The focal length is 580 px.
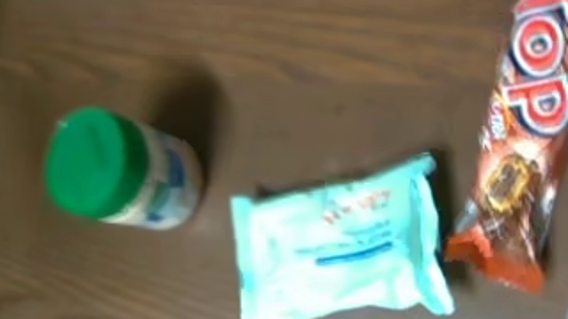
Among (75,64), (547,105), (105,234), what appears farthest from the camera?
(75,64)

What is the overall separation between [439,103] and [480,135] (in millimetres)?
30

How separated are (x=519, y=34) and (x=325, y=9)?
123 millimetres

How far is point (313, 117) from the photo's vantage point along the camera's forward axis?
363mm

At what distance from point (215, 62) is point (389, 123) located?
135mm

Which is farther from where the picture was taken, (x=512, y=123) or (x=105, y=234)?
(x=105, y=234)

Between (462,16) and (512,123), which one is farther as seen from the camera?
(462,16)

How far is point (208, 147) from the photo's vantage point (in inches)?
15.55

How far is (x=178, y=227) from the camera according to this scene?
1.290 ft

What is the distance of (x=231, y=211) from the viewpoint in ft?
1.234

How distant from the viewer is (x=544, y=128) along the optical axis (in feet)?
0.910

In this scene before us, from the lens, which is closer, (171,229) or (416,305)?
(416,305)

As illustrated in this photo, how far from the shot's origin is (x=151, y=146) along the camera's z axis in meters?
0.346

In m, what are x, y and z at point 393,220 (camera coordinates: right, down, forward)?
(0.056, 0.032, 0.300)

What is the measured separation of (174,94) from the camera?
41.8 cm

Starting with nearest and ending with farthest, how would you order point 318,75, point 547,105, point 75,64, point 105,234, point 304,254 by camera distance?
point 547,105, point 304,254, point 318,75, point 105,234, point 75,64

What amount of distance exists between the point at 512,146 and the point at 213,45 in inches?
8.53

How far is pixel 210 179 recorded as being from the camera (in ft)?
1.276

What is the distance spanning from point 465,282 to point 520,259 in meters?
0.036

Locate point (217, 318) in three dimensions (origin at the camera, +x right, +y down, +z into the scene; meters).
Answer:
(-0.043, 0.103, 0.365)

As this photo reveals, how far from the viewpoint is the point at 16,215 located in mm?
471

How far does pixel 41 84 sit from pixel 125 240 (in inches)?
6.67

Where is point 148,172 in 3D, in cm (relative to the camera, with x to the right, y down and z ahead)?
(-8.0, 0.8, 33.7)
